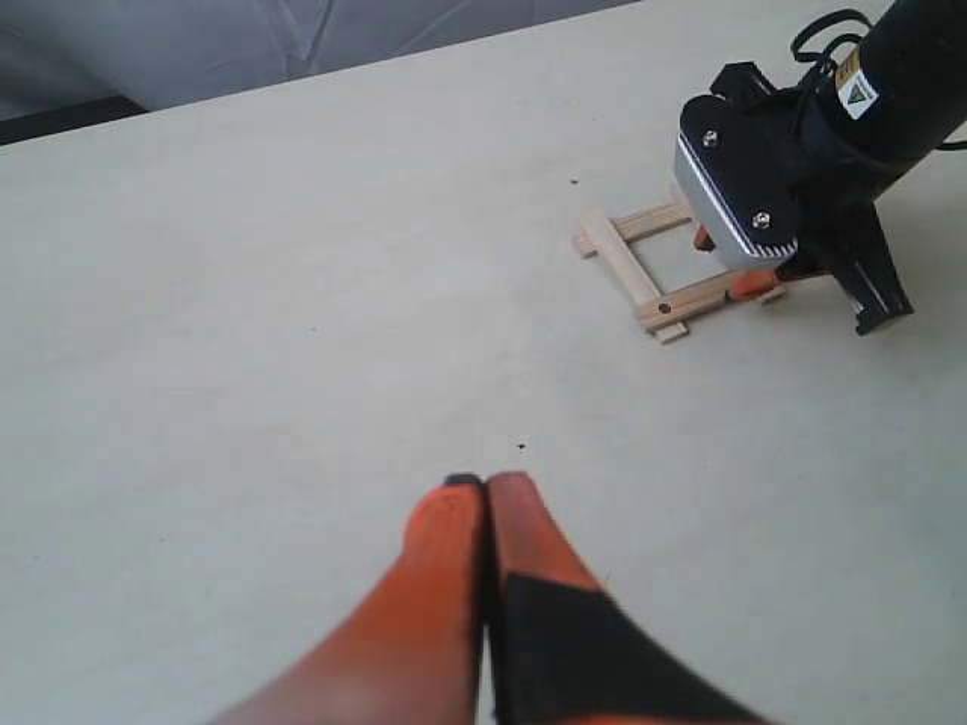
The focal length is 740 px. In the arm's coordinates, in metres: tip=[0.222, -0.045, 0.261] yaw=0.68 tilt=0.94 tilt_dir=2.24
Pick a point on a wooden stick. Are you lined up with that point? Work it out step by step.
Wooden stick: pixel (629, 271)
Spot straight below the gripper: (476, 721)
Offset right in the picture ≈ 0.102 m
Offset up in the picture ≈ 0.270 m
Picture right, in the arm's axes = (cos(yaw), sin(yaw)) = (cos(0.68), sin(0.68)) = (0.778, 0.629)
Picture up, in the arm's axes = (-sin(yaw), cos(yaw)) = (-0.629, 0.778)
Move = offset right × picture right + offset up × picture up = 0.102 × (0.778, 0.629) + 0.270 × (-0.629, 0.778) = (-0.090, 0.274) m
Target = tip + move = (0.222, -0.045) + (-0.090, 0.274) = (0.132, 0.229) m
Distance to move = √((-0.090)² + 0.274²) = 0.288 m
Lined up (within 0.02 m)? 0.288 ≥ 0.02, so no
